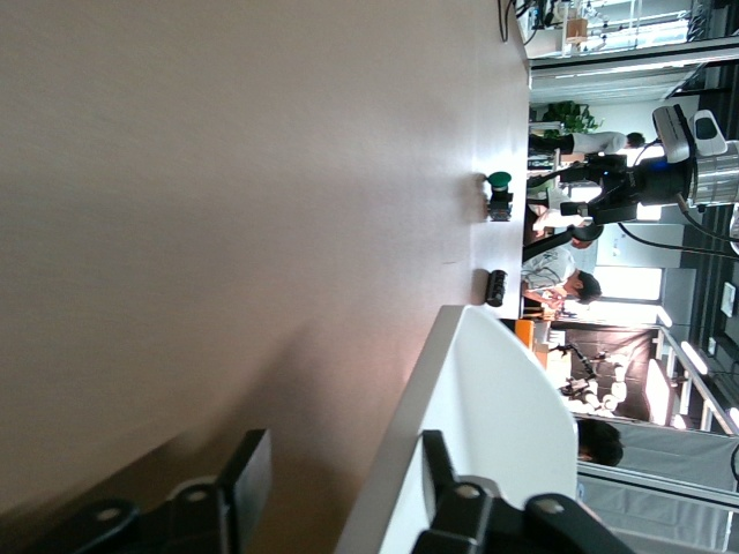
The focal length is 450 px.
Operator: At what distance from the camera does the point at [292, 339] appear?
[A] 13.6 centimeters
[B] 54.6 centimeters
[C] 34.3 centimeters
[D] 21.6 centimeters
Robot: D
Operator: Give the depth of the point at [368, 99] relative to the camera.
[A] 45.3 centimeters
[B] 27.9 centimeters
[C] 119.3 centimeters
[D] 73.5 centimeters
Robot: B
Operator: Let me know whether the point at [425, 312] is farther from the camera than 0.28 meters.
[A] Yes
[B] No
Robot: A
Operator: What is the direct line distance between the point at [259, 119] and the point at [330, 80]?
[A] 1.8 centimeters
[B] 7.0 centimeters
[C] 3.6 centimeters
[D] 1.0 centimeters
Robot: B
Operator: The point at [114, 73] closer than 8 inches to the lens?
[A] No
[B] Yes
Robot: B
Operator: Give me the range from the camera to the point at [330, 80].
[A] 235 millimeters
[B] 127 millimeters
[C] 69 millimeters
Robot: A
